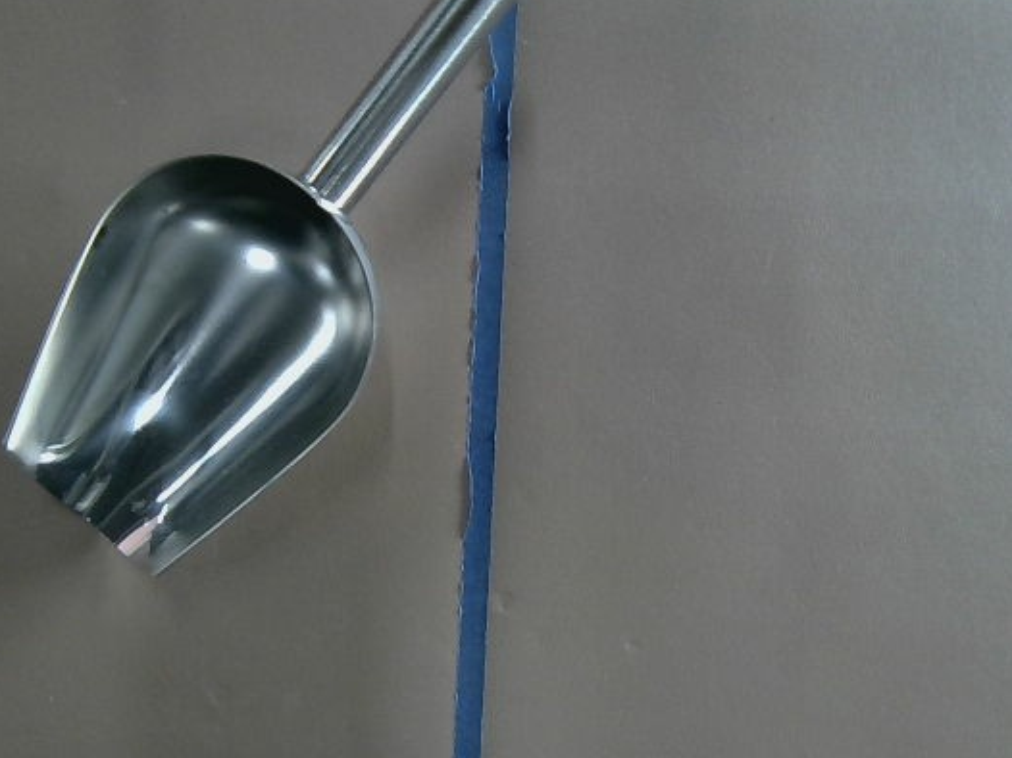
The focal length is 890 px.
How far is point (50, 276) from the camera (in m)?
0.322
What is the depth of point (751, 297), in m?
0.315
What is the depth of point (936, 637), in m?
0.320
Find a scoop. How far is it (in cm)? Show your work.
Pixel: (208, 343)
Edges: (138, 183), (373, 286)
Size in the image = sqrt((373 - 138)^2 + (286 - 183)^2) = 257 px
Physical size ≈ 7.9 cm
Distance from the camera = focal length * physical size / size in the image = 890 * 7.9 / 257 = 27.4 cm
